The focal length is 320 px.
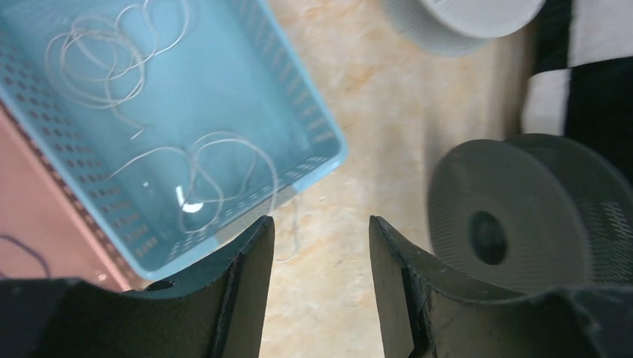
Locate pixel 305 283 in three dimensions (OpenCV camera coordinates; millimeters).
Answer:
(-19, 123, 382)

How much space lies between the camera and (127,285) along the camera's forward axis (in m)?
0.255

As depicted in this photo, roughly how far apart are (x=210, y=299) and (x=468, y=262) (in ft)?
1.059

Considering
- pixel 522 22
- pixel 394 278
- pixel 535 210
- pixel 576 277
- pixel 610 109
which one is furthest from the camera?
pixel 522 22

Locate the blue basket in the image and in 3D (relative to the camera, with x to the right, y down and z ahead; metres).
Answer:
[318, 111], at (-0.003, -0.064, 0.305)

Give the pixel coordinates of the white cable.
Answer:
[196, 173]

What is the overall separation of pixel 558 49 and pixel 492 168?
0.223 metres

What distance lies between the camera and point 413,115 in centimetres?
41.5

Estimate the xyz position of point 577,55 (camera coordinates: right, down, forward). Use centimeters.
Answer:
(29.5, -14.3, 36.8)

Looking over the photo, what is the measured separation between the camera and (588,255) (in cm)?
22.4

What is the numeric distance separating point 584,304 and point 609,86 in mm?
428

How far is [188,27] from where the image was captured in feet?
1.108

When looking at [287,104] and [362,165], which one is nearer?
[287,104]

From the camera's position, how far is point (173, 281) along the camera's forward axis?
0.073 metres

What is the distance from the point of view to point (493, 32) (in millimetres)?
365

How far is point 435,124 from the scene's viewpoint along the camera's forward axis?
42.3 centimetres

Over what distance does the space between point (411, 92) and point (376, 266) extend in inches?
13.38

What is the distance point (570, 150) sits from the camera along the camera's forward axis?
0.279 metres

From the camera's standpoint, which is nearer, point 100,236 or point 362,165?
point 100,236
